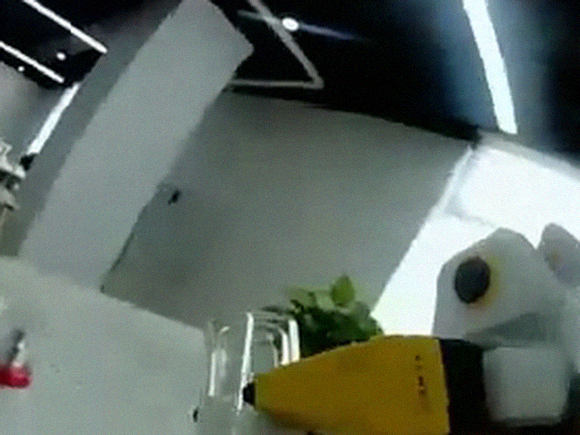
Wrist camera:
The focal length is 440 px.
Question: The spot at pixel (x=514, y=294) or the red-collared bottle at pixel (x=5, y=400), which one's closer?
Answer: The spot at pixel (x=514, y=294)

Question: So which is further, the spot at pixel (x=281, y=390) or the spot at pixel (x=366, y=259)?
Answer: The spot at pixel (x=366, y=259)

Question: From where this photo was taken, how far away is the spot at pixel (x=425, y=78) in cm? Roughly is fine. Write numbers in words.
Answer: Two hundred ninety-two centimetres

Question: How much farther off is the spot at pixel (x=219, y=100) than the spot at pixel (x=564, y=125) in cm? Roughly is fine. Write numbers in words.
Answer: One hundred sixty-six centimetres

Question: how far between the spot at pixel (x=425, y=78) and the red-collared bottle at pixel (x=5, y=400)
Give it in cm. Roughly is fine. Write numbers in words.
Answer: Three hundred fourteen centimetres

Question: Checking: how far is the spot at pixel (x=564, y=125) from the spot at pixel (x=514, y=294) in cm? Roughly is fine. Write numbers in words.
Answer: Two hundred eighty-seven centimetres

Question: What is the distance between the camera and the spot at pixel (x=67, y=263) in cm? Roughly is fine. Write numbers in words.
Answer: Two hundred fifty-five centimetres

